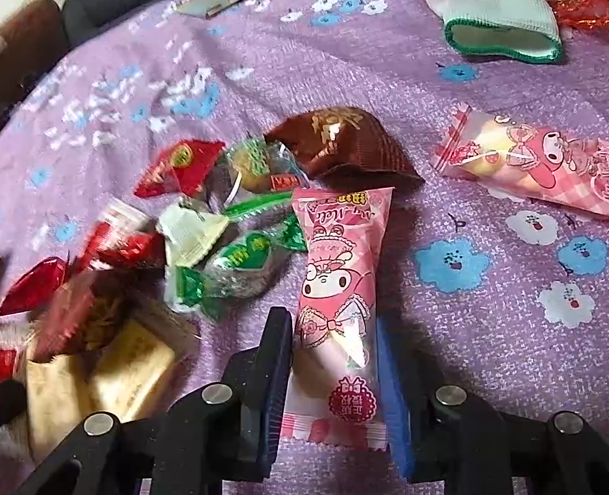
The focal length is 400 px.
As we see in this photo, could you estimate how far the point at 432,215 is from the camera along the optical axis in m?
0.150

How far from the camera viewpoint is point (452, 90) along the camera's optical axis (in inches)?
7.29

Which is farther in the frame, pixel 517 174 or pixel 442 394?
pixel 517 174

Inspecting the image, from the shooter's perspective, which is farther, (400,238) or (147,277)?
(147,277)

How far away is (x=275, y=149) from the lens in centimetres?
18.6

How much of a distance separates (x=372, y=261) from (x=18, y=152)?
0.459m

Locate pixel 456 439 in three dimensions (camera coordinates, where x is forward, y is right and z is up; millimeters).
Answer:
(67, 29, -39)

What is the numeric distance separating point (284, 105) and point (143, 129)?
11.5 cm

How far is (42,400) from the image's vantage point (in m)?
0.137

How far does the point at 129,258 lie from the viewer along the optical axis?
0.167 m

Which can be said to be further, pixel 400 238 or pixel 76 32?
pixel 76 32

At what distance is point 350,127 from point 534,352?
110 millimetres

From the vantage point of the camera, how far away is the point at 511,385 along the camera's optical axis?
0.346ft

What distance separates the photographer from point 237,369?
0.313 feet

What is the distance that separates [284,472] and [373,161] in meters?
0.120

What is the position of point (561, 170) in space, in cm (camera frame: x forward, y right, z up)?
(12.2, 9.5, 2.7)

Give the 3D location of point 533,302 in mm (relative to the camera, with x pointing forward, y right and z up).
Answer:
(115, 76, -20)

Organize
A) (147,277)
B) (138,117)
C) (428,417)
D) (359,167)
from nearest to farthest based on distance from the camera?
(428,417) → (359,167) → (147,277) → (138,117)

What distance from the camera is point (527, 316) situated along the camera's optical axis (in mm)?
114

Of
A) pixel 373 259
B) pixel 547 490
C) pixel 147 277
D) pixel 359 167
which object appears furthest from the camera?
pixel 147 277

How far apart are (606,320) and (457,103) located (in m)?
0.127

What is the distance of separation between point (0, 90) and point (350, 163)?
5.282ft

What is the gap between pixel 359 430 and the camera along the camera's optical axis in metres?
0.103
